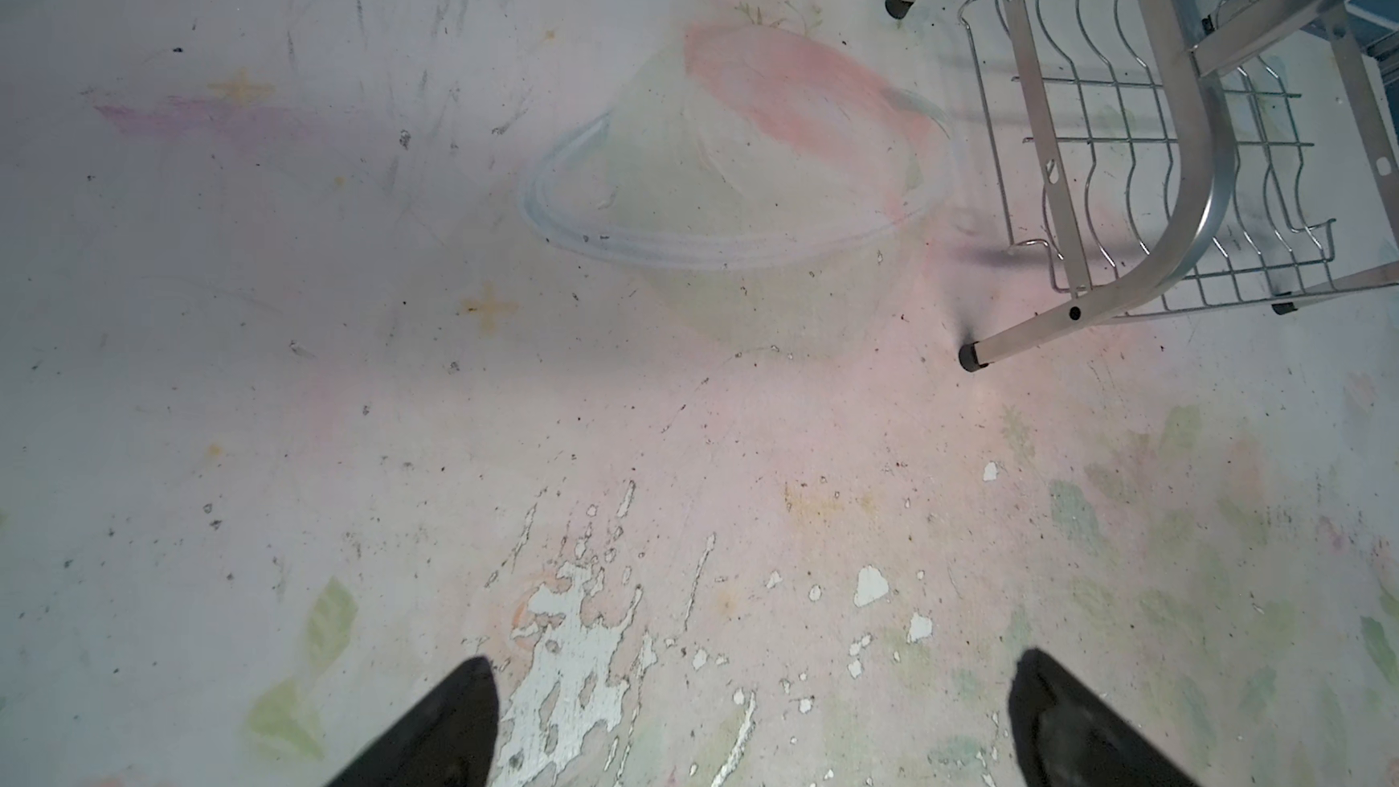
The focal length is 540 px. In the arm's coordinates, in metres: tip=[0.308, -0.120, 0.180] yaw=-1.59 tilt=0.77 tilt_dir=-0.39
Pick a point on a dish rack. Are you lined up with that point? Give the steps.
Dish rack: pixel (1209, 190)
Spot straight below the gripper: (633, 557)
Gap right in the image ≈ 0.178 m
Gap up in the image ≈ 0.125 m
Image right, in the arm's axes = (cos(yaw), sin(yaw)) = (cos(-1.59), sin(-1.59)) = (-0.019, -1.000)
Image up, in the arm's axes = (-sin(yaw), cos(yaw)) = (1.000, -0.019)
Move = gap right × image right + gap up × image up = 0.178 × (-0.019, -1.000) + 0.125 × (1.000, -0.019) = (0.122, -0.180) m
New position = tip + move = (0.308, -0.120) + (0.122, -0.180) = (0.430, -0.300) m
Length of the move = √(0.122² + (-0.180)²) = 0.217 m
Lined up (within 0.02 m)? 0.217 ≥ 0.02, so no
